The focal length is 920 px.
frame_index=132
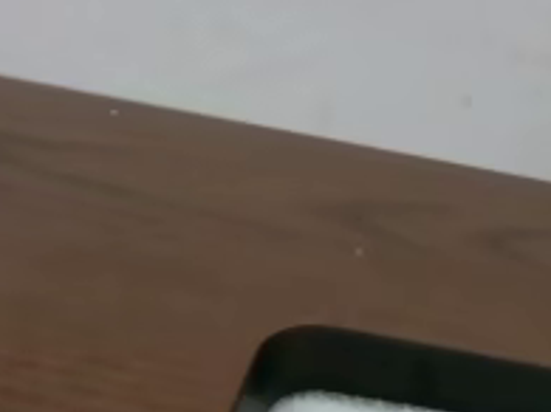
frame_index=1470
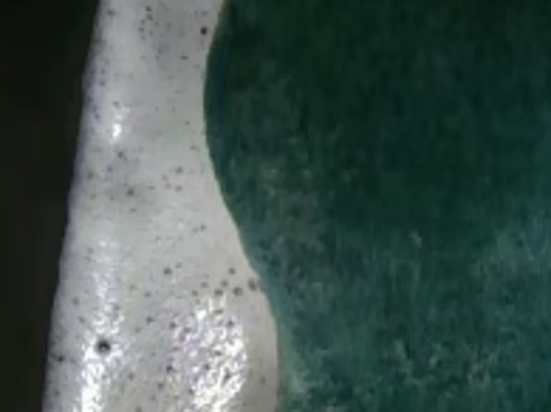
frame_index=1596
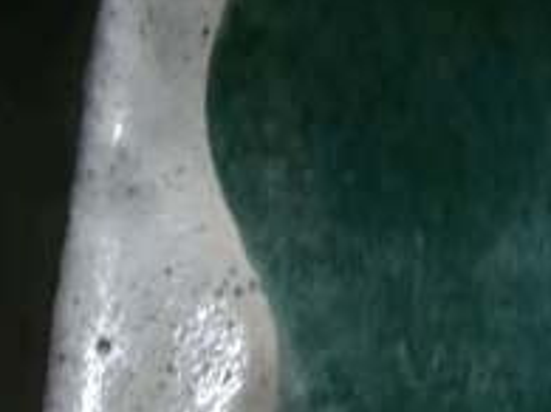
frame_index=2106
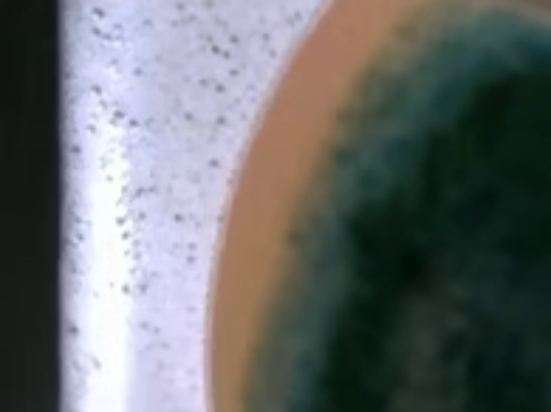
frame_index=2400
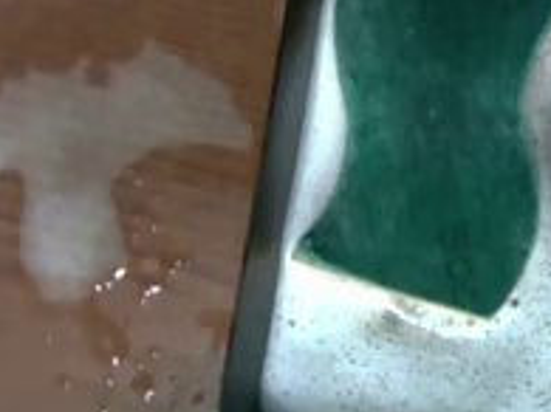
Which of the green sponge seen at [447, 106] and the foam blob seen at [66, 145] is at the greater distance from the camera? the foam blob
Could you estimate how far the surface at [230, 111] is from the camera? 327mm
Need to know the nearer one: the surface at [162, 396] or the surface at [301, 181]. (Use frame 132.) the surface at [162, 396]
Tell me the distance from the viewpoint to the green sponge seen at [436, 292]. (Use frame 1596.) 169mm
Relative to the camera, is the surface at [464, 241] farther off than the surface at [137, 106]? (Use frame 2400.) no
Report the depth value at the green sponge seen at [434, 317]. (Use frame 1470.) 164mm
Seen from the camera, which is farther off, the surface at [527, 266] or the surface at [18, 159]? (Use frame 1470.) the surface at [18, 159]
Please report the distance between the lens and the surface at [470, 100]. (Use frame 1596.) 161mm
